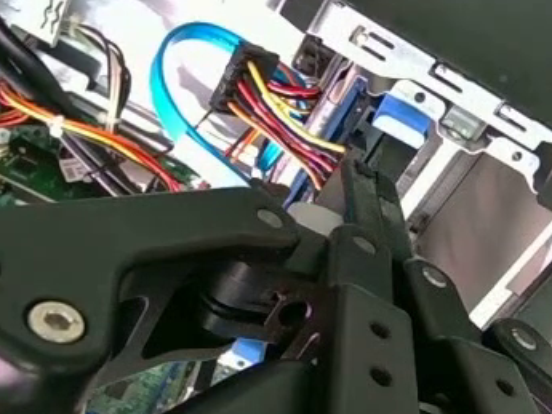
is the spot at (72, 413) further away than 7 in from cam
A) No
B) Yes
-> A
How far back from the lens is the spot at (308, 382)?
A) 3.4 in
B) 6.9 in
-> A
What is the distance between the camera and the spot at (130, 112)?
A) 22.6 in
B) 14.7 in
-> B
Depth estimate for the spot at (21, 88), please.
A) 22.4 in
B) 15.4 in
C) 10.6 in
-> C
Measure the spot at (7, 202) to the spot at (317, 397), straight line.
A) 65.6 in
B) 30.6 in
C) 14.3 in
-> C
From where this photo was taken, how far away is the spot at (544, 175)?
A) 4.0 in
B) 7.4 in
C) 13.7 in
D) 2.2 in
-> B
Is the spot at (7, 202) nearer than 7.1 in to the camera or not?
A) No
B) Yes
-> A
